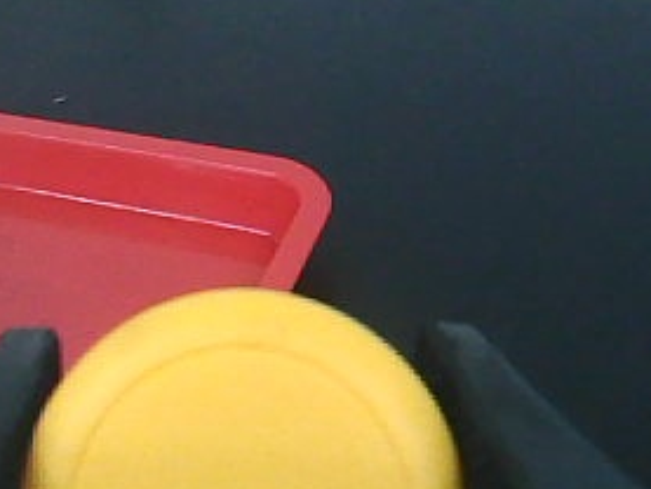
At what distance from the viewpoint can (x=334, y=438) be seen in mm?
97

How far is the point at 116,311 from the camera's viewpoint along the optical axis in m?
0.514

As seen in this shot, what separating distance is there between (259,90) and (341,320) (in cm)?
56.3

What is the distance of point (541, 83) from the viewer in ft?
2.142

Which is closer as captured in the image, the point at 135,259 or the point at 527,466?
the point at 527,466

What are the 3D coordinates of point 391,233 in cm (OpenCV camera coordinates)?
(3.1, -0.5, 55.5)

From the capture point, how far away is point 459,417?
101 mm

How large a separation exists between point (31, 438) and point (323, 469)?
0.025 metres

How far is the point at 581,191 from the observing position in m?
0.577

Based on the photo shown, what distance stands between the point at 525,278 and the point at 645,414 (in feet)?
0.282

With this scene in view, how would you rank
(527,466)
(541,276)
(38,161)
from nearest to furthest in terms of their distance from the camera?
1. (527,466)
2. (541,276)
3. (38,161)

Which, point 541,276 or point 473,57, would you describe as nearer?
point 541,276

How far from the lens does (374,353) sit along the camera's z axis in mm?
102

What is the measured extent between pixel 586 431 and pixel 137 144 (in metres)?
0.247

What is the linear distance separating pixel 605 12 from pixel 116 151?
0.327 meters

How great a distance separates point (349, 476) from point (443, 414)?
0.047 feet

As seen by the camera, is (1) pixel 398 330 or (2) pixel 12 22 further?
(2) pixel 12 22

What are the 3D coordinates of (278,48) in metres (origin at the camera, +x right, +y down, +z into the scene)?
(-0.028, -0.119, 0.696)

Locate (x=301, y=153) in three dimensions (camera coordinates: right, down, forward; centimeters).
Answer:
(-1.2, -4.7, 60.8)

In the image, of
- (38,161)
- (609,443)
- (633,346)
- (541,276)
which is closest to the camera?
(609,443)

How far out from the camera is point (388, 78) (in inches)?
26.09

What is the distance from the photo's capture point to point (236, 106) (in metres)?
0.646

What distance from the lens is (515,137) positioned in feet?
2.013
